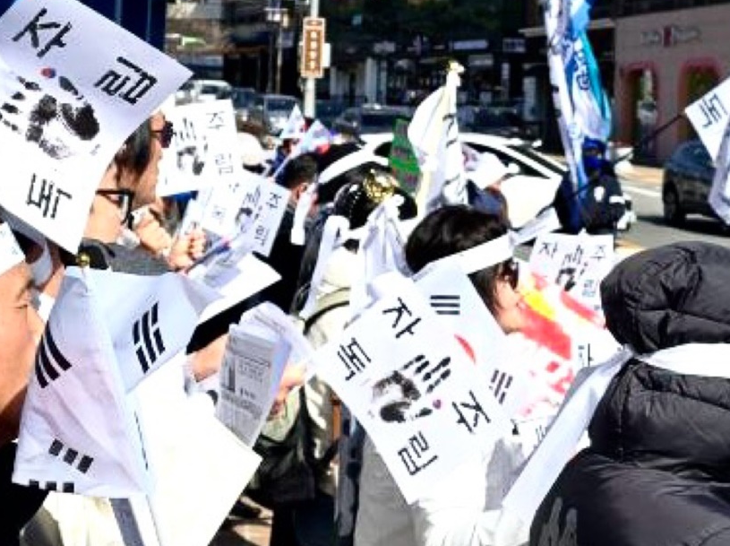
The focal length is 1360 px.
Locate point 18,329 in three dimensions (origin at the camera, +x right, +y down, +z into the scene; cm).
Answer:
(-55, 9, 218)

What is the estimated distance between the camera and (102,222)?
151 inches

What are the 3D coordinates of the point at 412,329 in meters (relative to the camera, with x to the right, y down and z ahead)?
(0.11, 0.13, 3.10)

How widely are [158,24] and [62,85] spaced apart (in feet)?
53.9

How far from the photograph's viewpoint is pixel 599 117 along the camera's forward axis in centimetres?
808

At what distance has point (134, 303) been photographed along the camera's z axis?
1.89 metres

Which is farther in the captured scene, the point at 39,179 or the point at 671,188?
the point at 671,188

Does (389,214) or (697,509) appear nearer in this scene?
(697,509)

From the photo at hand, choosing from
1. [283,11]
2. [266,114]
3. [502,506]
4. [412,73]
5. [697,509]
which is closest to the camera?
[697,509]

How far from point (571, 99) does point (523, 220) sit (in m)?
8.39

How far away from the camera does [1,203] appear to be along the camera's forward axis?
7.75 feet

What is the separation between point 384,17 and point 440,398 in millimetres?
75619

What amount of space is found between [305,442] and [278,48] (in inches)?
2453

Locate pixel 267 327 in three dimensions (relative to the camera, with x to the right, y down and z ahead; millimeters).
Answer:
(-251, 141, 3527)

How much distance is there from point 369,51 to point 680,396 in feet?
255

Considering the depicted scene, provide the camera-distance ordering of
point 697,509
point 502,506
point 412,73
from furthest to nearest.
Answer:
point 412,73
point 502,506
point 697,509

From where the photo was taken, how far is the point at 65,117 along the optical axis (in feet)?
8.10

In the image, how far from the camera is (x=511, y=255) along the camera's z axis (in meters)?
3.74

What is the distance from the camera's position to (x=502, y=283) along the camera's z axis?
3781 mm

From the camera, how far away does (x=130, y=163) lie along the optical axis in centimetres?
397

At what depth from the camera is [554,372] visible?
13.2 ft

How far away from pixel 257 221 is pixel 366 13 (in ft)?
248

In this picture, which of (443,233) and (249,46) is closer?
(443,233)
